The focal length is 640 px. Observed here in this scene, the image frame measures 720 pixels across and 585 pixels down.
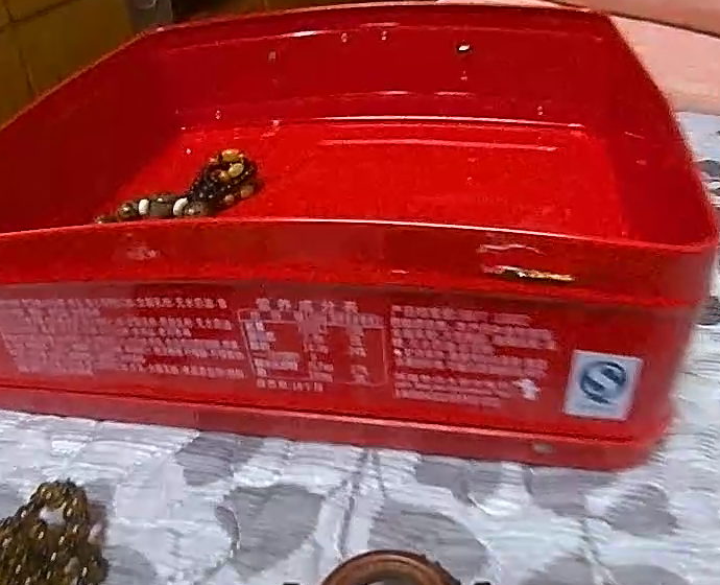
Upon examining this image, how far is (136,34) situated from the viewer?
1.74 meters

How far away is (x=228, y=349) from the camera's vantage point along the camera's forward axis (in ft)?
0.50

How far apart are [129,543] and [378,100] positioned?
0.26m

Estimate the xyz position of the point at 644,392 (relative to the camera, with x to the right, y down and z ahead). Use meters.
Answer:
(0.065, 0.020, 0.135)

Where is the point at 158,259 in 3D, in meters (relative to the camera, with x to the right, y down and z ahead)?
(-0.045, -0.009, 0.141)

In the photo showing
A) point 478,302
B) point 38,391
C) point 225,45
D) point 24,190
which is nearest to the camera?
point 478,302

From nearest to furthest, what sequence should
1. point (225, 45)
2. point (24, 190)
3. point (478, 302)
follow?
point (478, 302) < point (24, 190) < point (225, 45)

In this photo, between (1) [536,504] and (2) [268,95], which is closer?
(1) [536,504]

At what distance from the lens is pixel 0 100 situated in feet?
4.55

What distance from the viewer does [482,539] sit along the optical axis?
139 millimetres

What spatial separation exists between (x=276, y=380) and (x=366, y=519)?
4.1cm

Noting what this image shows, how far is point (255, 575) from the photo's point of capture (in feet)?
0.45

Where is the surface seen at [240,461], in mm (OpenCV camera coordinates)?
(-32, 44, 166)

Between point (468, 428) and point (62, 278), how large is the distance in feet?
0.35

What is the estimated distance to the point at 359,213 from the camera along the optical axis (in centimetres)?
26.7

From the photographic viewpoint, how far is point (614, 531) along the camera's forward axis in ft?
0.45

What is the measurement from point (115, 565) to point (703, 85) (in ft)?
2.31

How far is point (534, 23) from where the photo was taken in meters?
0.29

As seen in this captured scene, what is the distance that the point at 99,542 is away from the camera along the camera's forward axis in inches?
5.84

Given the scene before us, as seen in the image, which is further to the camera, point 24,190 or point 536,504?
point 24,190

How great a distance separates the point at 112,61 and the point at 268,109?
0.09 m

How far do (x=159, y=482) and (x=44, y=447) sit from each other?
0.05m

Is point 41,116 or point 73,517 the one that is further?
point 41,116
